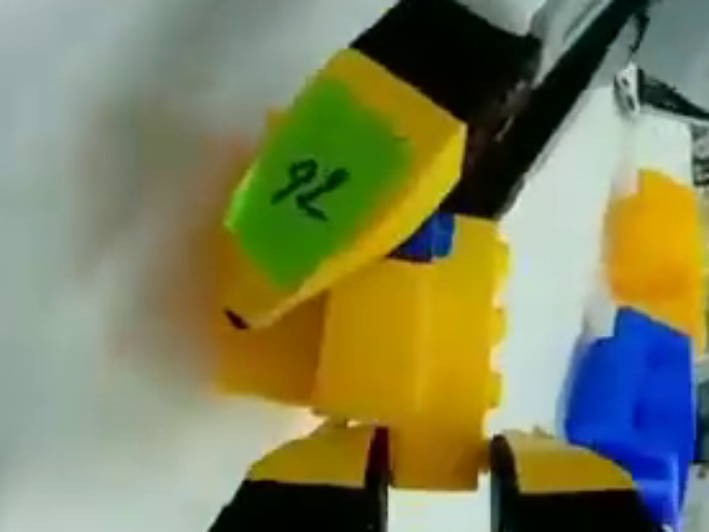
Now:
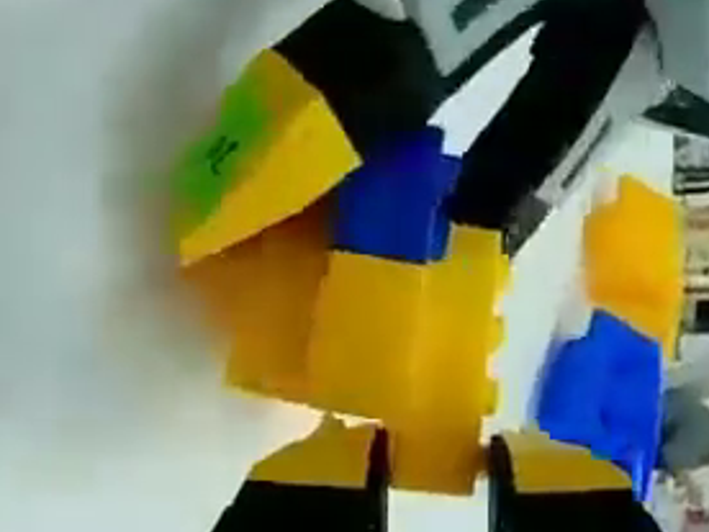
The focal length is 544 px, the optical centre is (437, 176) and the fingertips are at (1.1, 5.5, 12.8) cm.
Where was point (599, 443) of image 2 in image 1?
[626, 442]
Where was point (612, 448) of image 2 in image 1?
[644, 446]
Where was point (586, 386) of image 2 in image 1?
[618, 385]
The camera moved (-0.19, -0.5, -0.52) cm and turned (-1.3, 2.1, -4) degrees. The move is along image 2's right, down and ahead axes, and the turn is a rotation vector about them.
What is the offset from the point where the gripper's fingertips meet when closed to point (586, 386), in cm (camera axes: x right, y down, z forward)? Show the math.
In image 1: (618, 385)
Lens distortion: too large to triangulate
Depth ≈ 35.6 cm
Right of the camera ≈ 10.6 cm
Down from the camera ≈ 14.9 cm
From the fingertips = (right, down, depth) - fingertips = (10.6, 14.9, 35.6) - (1.1, 5.5, 12.8) = (9.5, 9.4, 22.8) cm
Between the fingers? no
